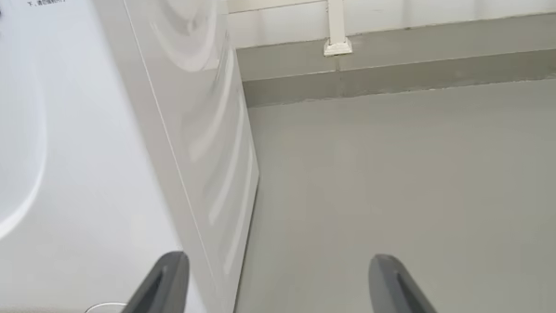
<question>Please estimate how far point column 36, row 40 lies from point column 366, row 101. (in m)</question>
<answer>I get 0.870 meters.</answer>
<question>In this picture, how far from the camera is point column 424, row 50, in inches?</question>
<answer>Somewhere near 45.4 inches.</answer>
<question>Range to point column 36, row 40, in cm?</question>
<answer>It's about 35.1 centimeters away.</answer>
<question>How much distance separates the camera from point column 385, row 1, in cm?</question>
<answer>127.4 centimeters or so.</answer>
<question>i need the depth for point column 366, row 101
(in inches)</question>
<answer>Roughly 44.3 inches.</answer>
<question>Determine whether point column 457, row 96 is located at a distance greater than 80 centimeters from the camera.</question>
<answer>yes</answer>
